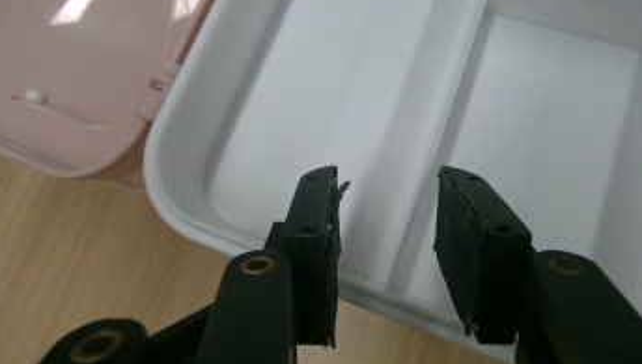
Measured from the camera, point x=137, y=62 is 17.6 cm away.
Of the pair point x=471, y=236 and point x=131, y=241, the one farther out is point x=131, y=241.
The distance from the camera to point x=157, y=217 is 25.6 cm.
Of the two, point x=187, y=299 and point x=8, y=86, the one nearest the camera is point x=8, y=86.
